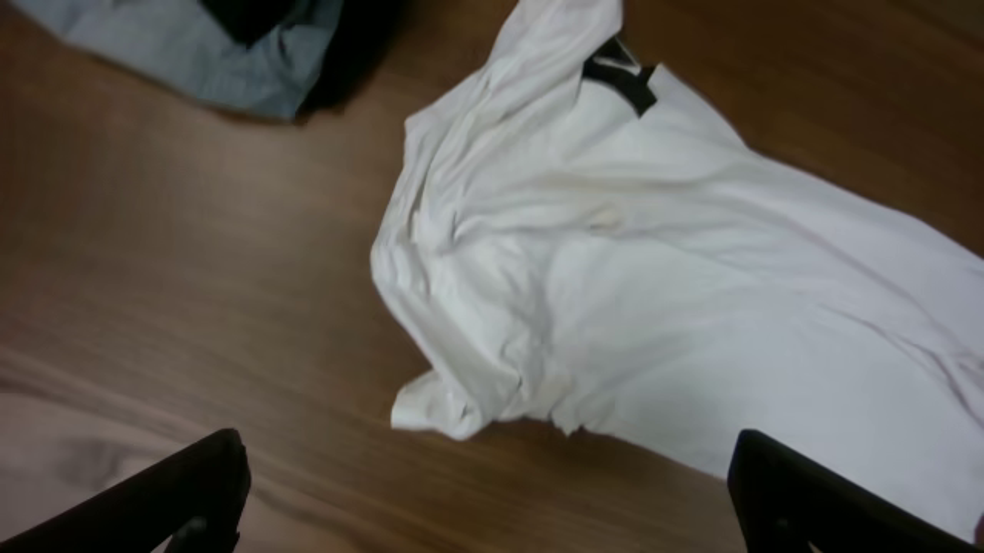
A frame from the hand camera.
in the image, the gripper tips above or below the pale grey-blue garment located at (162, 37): Below.
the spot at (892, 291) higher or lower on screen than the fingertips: Higher.
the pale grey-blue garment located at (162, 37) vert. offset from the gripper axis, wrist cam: Up: 3 inches.
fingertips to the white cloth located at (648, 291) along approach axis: 13 inches.
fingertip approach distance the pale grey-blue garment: 12 inches.
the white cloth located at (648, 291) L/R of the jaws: Right.
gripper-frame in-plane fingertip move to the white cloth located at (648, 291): Right: 5 inches / down: 5 inches.
